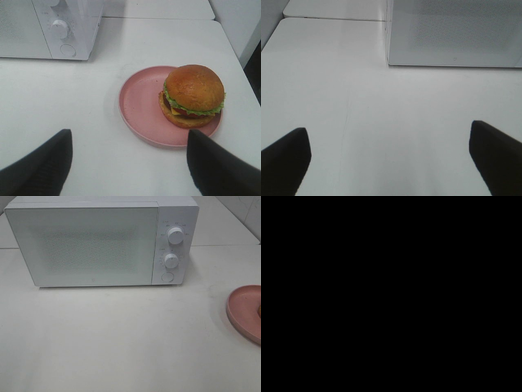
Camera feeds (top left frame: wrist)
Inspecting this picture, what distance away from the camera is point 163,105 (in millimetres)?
414

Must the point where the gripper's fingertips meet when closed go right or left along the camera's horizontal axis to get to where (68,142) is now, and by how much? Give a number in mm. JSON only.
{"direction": "left", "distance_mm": 33}

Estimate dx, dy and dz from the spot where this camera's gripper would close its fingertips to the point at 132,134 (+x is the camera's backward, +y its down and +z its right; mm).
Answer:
(-277, 55, 3)

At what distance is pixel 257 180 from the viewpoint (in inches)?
2.78

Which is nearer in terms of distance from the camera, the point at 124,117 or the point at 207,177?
the point at 207,177

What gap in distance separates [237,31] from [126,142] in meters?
0.442

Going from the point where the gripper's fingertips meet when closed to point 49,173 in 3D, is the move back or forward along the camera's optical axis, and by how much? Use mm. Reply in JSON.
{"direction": "back", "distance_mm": 34}

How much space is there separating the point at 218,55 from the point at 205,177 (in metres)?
0.531

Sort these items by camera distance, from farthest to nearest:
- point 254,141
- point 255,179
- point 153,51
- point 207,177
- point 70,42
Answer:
point 153,51
point 70,42
point 254,141
point 207,177
point 255,179

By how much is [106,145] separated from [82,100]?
0.127m

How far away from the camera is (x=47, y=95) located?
0.464m

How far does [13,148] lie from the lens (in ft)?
1.236

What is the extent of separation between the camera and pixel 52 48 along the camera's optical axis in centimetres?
49.9

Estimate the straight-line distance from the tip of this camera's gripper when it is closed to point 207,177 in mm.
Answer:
44

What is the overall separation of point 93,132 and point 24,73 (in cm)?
25.3

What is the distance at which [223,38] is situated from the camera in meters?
0.624

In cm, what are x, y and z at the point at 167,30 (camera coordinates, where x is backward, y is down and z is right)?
(-64.9, -18.8, 11.6)

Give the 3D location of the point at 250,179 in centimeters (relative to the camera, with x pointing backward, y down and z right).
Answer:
(-7.1, 3.1, 4.2)

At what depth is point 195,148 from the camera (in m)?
0.108

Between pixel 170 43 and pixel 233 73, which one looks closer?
pixel 233 73

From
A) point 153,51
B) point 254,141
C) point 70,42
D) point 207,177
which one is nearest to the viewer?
point 207,177

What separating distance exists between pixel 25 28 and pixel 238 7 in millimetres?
549

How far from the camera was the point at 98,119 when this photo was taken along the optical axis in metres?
0.421

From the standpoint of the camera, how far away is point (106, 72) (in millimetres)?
516

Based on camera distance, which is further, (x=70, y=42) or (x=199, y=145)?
(x=70, y=42)

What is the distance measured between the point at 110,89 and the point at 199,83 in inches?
8.14

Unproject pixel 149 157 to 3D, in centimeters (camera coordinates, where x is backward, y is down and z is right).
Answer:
(-36.5, 12.1, 3.5)
